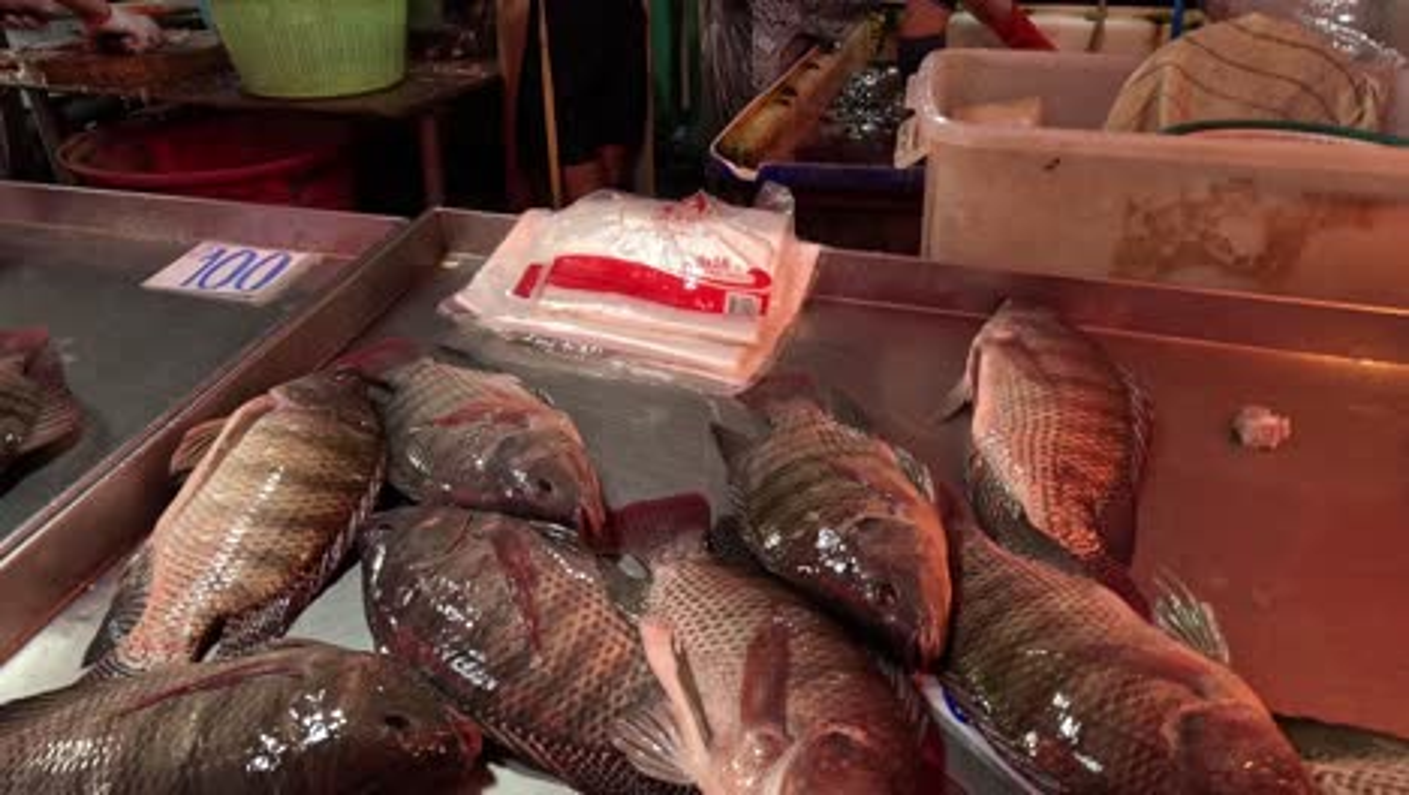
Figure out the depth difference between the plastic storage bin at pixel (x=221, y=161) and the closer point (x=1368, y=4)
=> Around 56 cm deeper.
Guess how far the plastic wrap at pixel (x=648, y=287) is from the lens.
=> It's roughly 136 cm from the lens.
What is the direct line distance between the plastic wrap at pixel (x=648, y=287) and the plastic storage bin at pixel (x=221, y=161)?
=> About 108 cm.
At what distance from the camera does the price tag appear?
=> Looks like 147 cm.
